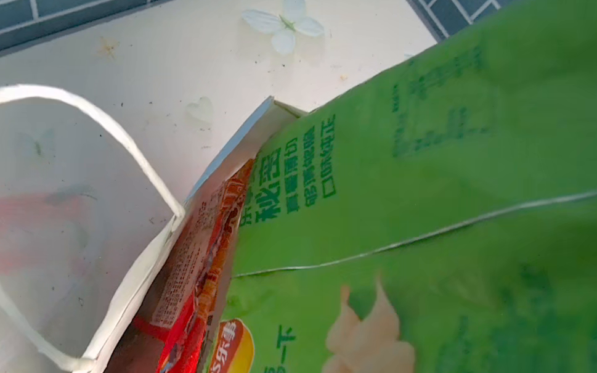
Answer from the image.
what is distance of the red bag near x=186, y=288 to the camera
23.4cm, roughly.
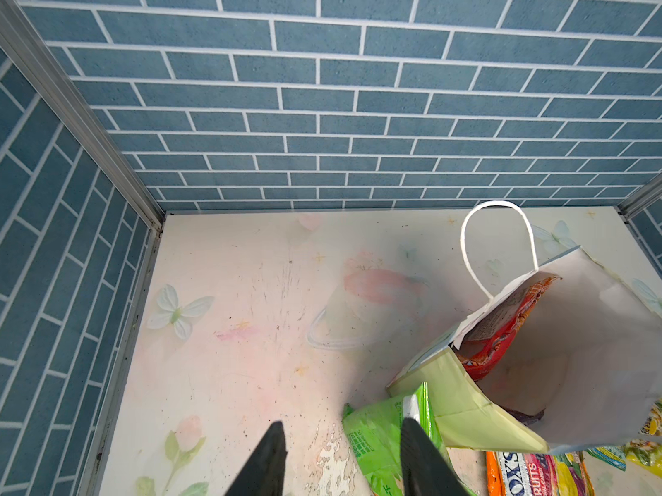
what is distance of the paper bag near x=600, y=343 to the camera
32.0cm, roughly.
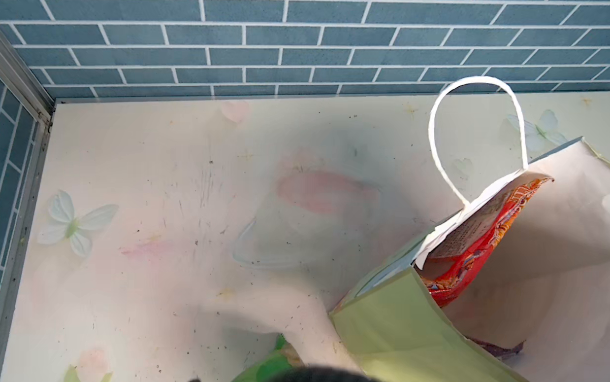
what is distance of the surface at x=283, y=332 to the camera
45.9cm, roughly.
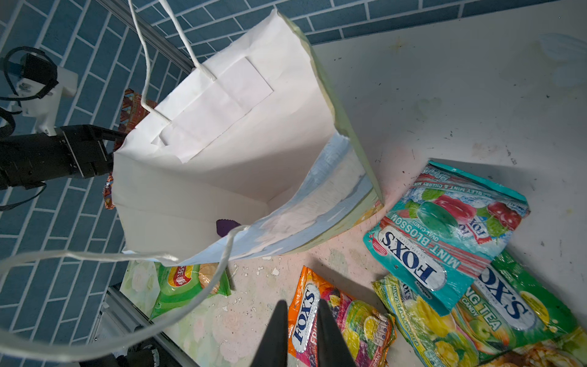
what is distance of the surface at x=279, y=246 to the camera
19.7cm, roughly.
